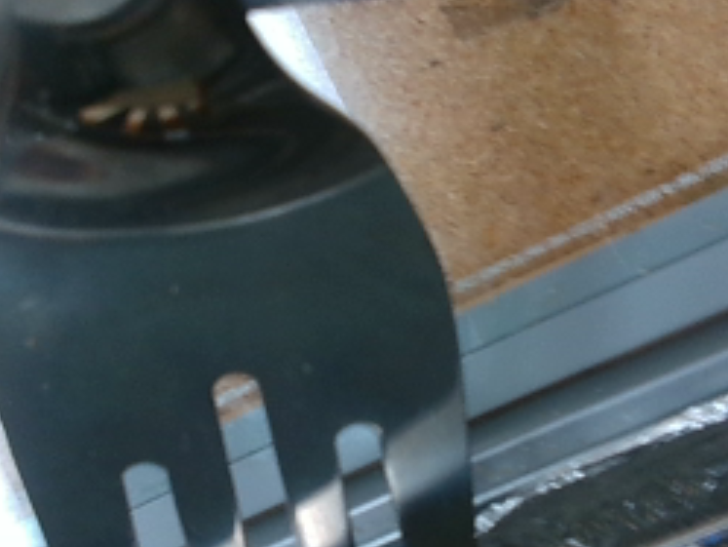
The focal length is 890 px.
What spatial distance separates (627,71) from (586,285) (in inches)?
3.12

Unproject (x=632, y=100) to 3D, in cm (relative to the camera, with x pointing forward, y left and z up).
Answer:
(24.5, -7.2, 4.6)

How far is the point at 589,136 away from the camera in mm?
248

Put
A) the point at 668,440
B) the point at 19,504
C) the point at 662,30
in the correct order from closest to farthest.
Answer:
1. the point at 668,440
2. the point at 662,30
3. the point at 19,504

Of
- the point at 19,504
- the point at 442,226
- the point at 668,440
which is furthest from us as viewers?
the point at 19,504

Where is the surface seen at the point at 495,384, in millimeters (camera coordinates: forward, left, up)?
(195, -29, -24)

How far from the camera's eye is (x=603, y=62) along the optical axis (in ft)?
0.796

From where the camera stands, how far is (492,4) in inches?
9.49

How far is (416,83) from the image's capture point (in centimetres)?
24.8

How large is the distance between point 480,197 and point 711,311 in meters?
0.085

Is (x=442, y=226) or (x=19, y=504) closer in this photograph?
(x=442, y=226)

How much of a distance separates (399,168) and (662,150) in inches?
2.83

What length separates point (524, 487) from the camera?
0.185 m

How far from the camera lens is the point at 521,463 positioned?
0.611 feet

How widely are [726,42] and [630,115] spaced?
3.0cm

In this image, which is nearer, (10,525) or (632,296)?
(632,296)

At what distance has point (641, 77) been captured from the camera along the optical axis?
0.243m

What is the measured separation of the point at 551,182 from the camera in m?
0.253

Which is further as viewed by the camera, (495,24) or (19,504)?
(19,504)

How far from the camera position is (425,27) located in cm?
24.4

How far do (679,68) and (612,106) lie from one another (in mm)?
19

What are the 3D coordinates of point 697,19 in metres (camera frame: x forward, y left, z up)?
(0.237, -0.087, 0.066)

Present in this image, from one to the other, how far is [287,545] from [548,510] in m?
0.059
